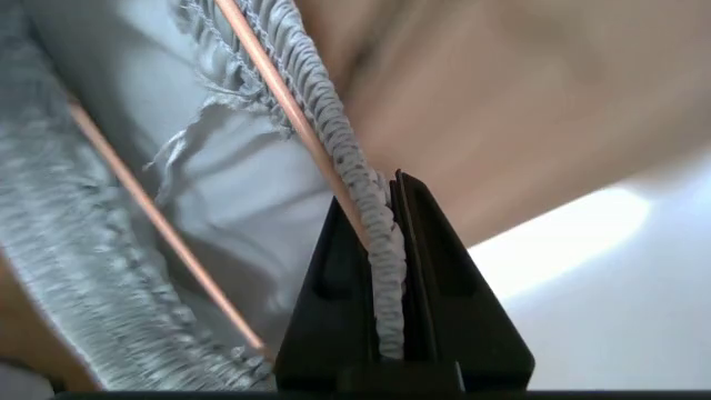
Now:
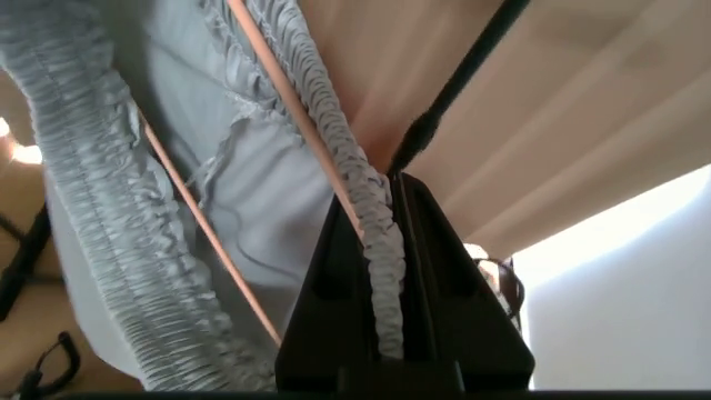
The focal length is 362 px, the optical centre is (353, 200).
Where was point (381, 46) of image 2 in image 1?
out of view
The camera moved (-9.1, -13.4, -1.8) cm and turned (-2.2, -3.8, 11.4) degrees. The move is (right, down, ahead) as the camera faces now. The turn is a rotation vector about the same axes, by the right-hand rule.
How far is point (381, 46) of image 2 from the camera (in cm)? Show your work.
In image 1: out of view, so can't triangulate
Depth: about 69.6 cm
